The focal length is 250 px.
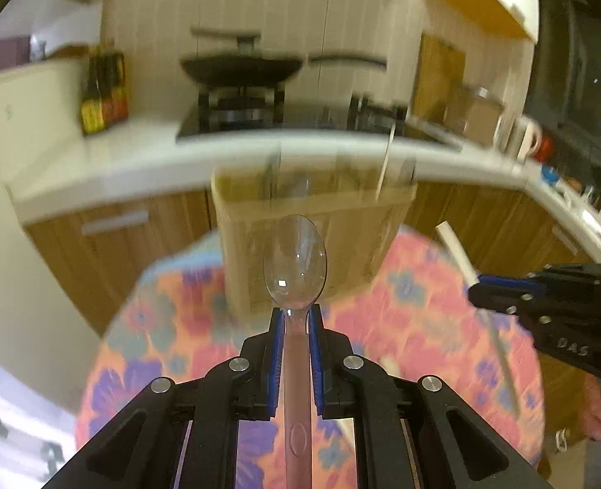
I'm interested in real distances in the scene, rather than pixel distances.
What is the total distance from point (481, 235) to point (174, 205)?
3.261 feet

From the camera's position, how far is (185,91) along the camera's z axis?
71.2cm

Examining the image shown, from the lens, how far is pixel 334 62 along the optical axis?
45.2 centimetres

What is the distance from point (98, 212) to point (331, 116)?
1.651 feet

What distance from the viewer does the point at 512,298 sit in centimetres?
12.5

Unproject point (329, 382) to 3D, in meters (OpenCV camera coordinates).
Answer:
(0.009, 0.042, 0.069)

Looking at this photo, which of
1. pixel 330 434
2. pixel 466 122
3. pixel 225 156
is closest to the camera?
pixel 330 434

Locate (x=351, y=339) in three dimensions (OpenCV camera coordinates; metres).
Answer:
(0.057, 0.104, 0.263)

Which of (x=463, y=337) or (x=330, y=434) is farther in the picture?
(x=463, y=337)

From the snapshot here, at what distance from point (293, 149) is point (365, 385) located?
1.221 feet

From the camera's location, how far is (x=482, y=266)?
3.163 feet

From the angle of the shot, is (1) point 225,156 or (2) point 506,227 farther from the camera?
(2) point 506,227

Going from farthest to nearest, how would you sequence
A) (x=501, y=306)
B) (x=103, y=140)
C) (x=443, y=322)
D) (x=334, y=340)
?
(x=103, y=140)
(x=443, y=322)
(x=501, y=306)
(x=334, y=340)

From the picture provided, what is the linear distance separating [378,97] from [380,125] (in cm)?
45.9

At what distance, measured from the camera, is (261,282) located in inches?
9.11

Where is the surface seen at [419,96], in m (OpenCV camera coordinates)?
(0.548, -0.684, 0.931)

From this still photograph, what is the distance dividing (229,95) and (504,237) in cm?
112.3

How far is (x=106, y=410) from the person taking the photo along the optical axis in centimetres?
15.3

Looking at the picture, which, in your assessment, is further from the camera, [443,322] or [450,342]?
[443,322]

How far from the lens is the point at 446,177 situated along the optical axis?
518 millimetres

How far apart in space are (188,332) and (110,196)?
0.263m

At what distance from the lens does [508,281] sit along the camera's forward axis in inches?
5.51

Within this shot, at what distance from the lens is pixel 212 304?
0.902 feet
